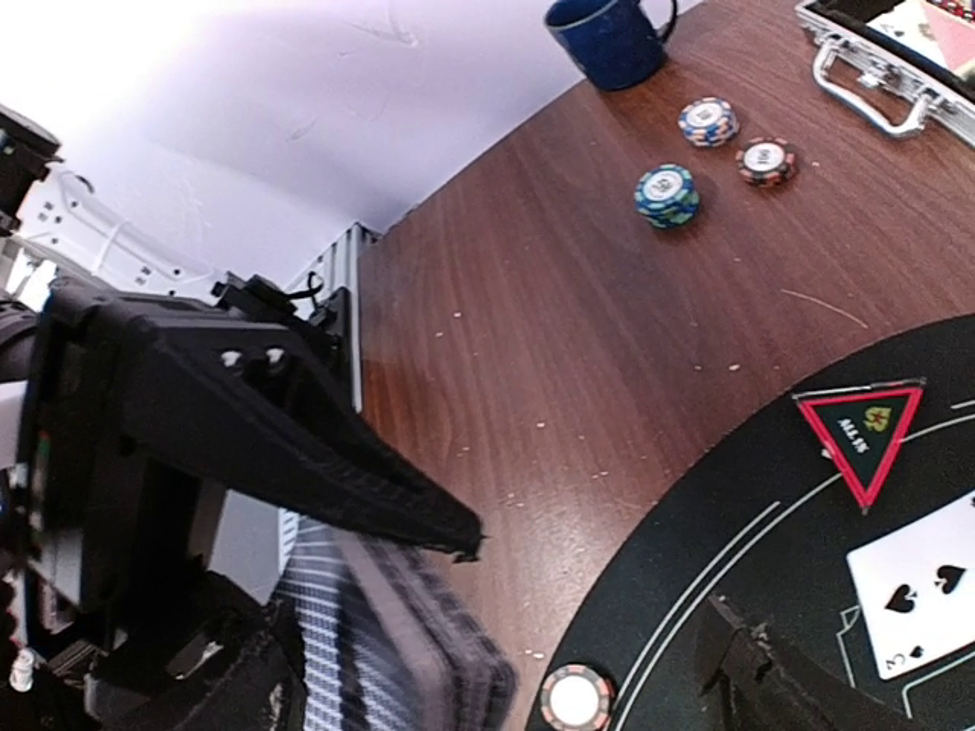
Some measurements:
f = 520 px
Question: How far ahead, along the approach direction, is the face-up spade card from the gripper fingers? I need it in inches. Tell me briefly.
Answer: 1.9 inches from the fingertips.

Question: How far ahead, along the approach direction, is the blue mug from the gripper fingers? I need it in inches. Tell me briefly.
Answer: 15.4 inches from the fingertips.

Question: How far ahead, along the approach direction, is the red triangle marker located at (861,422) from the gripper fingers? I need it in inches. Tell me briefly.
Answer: 4.3 inches from the fingertips.

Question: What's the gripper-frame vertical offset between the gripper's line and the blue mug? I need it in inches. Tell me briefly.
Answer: Just 7.5 inches up.

